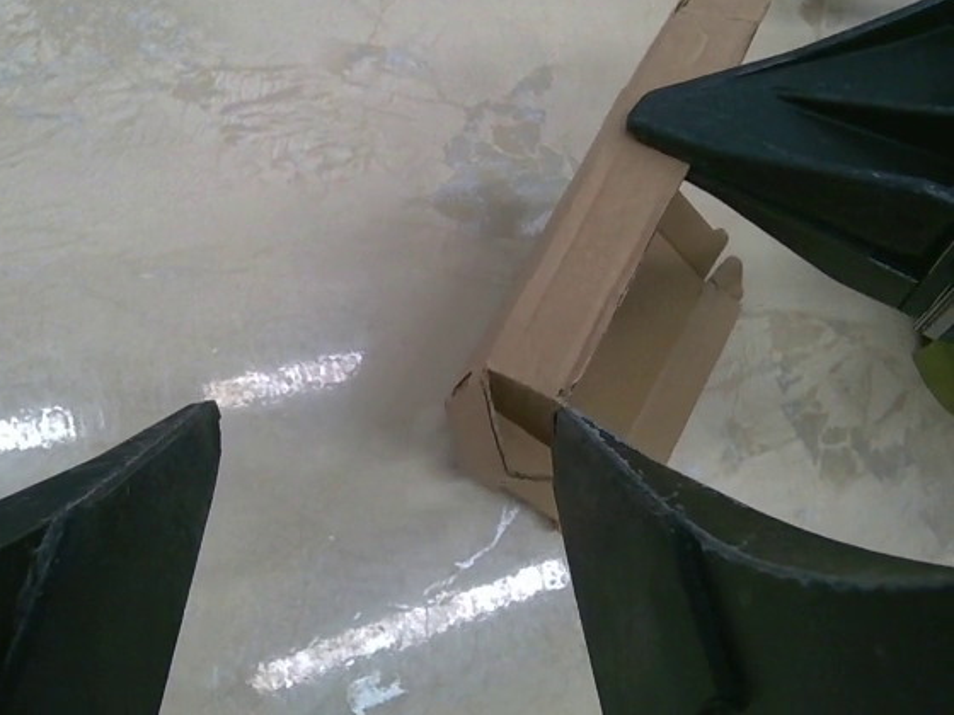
the box located at (576, 327) side-to-side offset from the jaws:
0.047 metres right
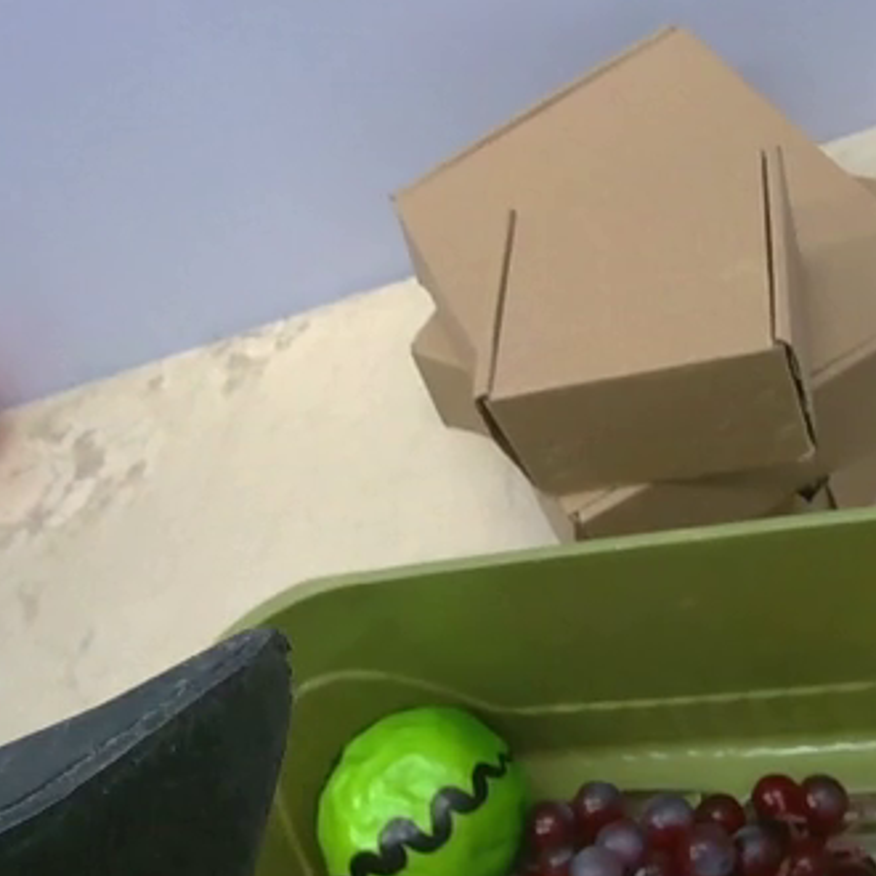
the box located at (641, 354) side-to-side offset from the jaws:
0.017 metres right
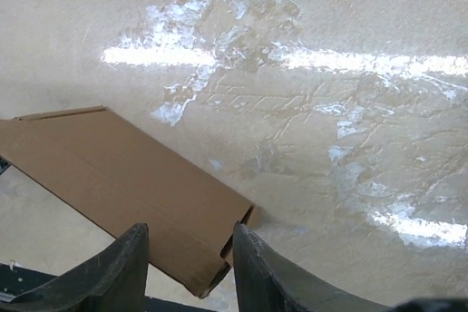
the thin brown cardboard paper box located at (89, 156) side-to-side offset from the jaws:
0.053 metres left
